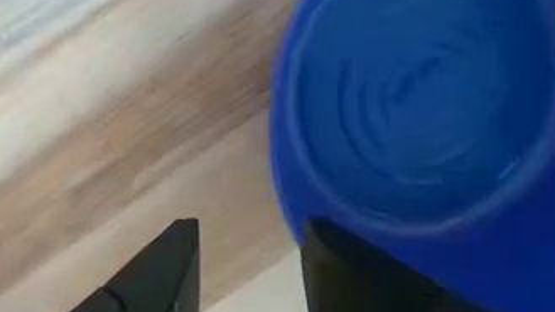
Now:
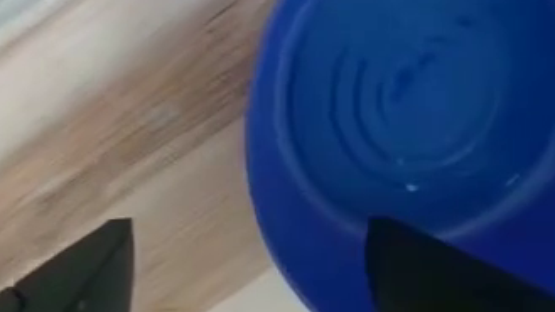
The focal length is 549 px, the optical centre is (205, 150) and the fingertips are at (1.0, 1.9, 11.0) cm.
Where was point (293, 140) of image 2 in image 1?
[305, 137]
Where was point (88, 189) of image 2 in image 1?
[116, 181]
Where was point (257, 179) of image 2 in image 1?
[277, 167]
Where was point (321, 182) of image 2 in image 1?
[331, 176]
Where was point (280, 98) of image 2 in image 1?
[294, 98]
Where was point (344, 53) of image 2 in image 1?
[353, 55]
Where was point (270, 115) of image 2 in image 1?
[286, 111]
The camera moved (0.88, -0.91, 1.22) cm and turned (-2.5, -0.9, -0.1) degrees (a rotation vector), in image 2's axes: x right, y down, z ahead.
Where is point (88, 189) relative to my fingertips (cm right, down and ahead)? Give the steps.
In image 1: (116, 181)
Lens distortion: small
Without the rotation = (116, 181) rotated by (2.5, 0.9, 0.1) degrees = (125, 157)
Parallax in x = 125 - 88 = 37 px
Pixels from centre = 125 - 205 = -80 px
Depth = (focal length · move right - pixels from centre · move ahead) / parallax = (549 · 0.88 - (-80) · 1.22) / 37 = (483.12 - (-97.6)) / 37 = 580.72 / 37 = 15.7 cm
Right of the camera = (x - centre x) · depth / focal length = (88 - 205) · 15.7 / 549 = -3.3 cm
Down from the camera = (y - centre y) · depth / focal length = (189 - 150) · 15.7 / 549 = 1.1 cm
Offset = (right, down, depth) - fingertips = (-3.3, 1.1, 15.7) - (1.0, 1.9, 11.0) = (-4.3, -0.8, 4.7) cm
Between the fingers? no
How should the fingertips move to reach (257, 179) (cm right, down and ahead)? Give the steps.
In image 1: (277, 167)
Lens distortion: small
Without the rotation = (277, 167) rotated by (2.5, 0.9, 0.1) degrees = (286, 143)
Parallax in y = 143 - 179 = -36 px
Pixels from centre = 143 - 150 = -7 px
Depth = (focal length · move down - pixels from centre · move ahead) / parallax = (549 · (-0.91) - (-7) · 1.22) / (-36) = (-499.59 - (-8.54)) / (-36) = -491.05 / (-36) = 13.6 cm
Right of the camera = (x - centre x) · depth / focal length = (257 - 205) · 13.6 / 549 = 1.3 cm
Down from the camera = (y - centre y) · depth / focal length = (179 - 150) · 13.6 / 549 = 0.7 cm
Offset = (right, down, depth) - fingertips = (1.3, 0.7, 13.6) - (1.0, 1.9, 11.0) = (0.3, -1.2, 2.6) cm
Between the fingers? no
